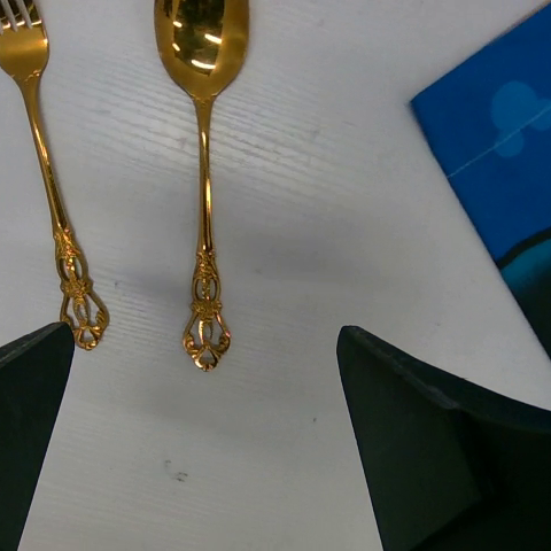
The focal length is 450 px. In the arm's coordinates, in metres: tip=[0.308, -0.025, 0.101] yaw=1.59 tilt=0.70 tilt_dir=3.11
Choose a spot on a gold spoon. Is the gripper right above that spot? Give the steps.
Gold spoon: at (201, 33)
Going straight down, the gripper lands at: (203, 284)
Error right in the image: about -0.001 m
Error up in the image: about 0.114 m
Image right, in the arm's axes = (cos(yaw), sin(yaw)) = (cos(1.59), sin(1.59)) = (-0.019, 1.000)
Image up, in the arm's axes = (-sin(yaw), cos(yaw)) = (-1.000, -0.019)
Move = error right * image right + error up * image up = -0.001 * (-0.019, 1.000) + 0.114 * (-1.000, -0.019) = (-0.114, -0.003) m
Target = tip + move = (0.308, -0.025) + (-0.114, -0.003) = (0.194, -0.028) m
Length of the move = sqrt((-0.114)^2 + (-0.003)^2) = 0.114 m
Lined up (within 0.02 m)? 0.114 >= 0.02, so no
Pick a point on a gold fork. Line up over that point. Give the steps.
Gold fork: at (15, 29)
Going straight down, the gripper lands at: (203, 284)
Error right in the image: about -0.086 m
Error up in the image: about 0.121 m
Image right, in the arm's axes = (cos(yaw), sin(yaw)) = (cos(1.59), sin(1.59)) = (-0.019, 1.000)
Image up, in the arm's axes = (-sin(yaw), cos(yaw)) = (-1.000, -0.019)
Move = error right * image right + error up * image up = -0.086 * (-0.019, 1.000) + 0.121 * (-1.000, -0.019) = (-0.119, -0.088) m
Target = tip + move = (0.308, -0.025) + (-0.119, -0.088) = (0.189, -0.113) m
Length of the move = sqrt((-0.119)^2 + (-0.088)^2) = 0.148 m
Lined up before moving (within 0.02 m)? 0.148 >= 0.02, so no
